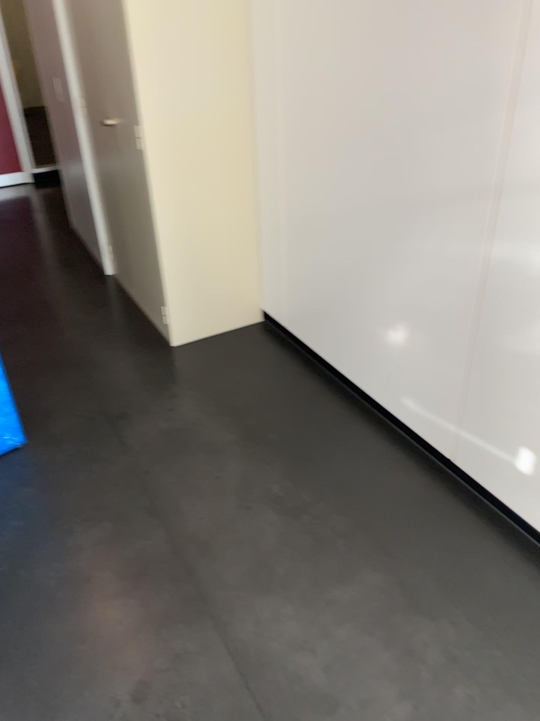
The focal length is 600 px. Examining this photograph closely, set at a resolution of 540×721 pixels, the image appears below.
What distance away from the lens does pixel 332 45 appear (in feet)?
6.48

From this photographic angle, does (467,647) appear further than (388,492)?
No

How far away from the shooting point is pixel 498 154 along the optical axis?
151 centimetres

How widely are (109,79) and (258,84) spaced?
70cm

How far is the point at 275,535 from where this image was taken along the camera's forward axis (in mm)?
1867

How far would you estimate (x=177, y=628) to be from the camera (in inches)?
63.1

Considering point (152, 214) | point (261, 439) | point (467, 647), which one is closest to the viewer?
point (467, 647)

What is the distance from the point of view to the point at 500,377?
1727 mm

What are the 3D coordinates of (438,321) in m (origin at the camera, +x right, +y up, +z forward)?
(0.53, 0.12, 1.89)

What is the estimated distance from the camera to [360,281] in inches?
87.4

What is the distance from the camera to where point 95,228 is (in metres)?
3.61

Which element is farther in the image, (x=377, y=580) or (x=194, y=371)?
(x=194, y=371)

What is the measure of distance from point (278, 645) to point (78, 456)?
1.05 meters

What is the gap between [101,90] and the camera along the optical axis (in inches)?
109

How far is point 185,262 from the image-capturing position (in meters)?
2.73

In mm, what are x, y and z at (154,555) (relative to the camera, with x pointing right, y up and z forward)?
(-354, -597, 1817)

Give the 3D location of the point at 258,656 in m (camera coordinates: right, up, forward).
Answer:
(-0.03, -0.76, 1.52)

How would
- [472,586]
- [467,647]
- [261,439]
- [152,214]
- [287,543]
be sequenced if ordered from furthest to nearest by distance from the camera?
[152,214] → [261,439] → [287,543] → [472,586] → [467,647]

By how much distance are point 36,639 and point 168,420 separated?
0.97m

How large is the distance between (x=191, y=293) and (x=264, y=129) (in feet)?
2.62

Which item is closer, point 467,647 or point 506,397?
point 467,647

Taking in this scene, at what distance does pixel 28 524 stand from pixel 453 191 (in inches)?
65.5

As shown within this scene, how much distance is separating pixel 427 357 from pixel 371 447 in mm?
430
